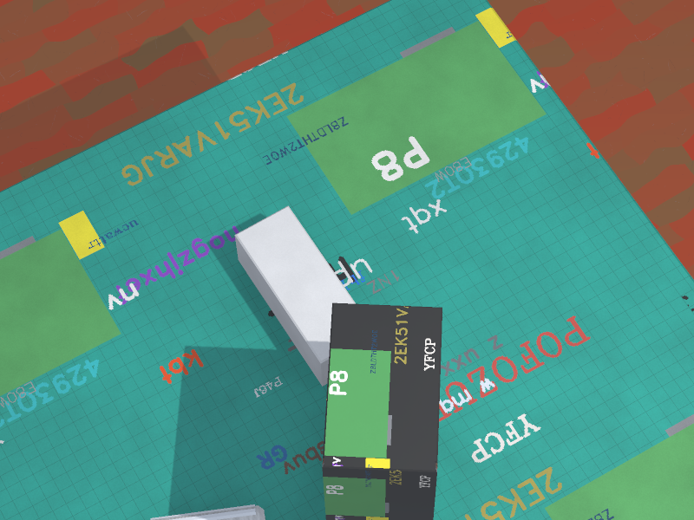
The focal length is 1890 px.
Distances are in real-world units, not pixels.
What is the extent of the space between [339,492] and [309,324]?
6.65 inches

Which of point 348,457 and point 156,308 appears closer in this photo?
point 348,457

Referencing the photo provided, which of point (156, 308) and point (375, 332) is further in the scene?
point (156, 308)

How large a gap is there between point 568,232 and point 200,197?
245 mm

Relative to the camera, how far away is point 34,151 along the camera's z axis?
207.9cm

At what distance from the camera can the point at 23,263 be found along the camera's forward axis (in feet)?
4.06

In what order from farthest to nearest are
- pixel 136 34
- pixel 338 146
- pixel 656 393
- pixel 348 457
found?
pixel 136 34, pixel 338 146, pixel 656 393, pixel 348 457

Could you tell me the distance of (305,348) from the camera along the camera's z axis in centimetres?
118.2

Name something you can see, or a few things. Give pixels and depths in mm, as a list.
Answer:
- block (293, 283): 1187 mm

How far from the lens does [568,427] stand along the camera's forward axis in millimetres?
1182

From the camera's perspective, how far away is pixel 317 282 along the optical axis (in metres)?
1.19

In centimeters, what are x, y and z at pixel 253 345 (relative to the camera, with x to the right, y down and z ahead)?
(-6.0, 5.5, 121.0)

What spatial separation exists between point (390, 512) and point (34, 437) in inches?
10.11

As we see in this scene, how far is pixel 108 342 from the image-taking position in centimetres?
121.2

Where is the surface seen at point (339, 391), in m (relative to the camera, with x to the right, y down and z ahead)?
(-0.004, 0.071, 1.015)

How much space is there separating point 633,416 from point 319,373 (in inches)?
7.83

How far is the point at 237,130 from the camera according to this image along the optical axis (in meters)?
1.28

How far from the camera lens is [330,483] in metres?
1.02
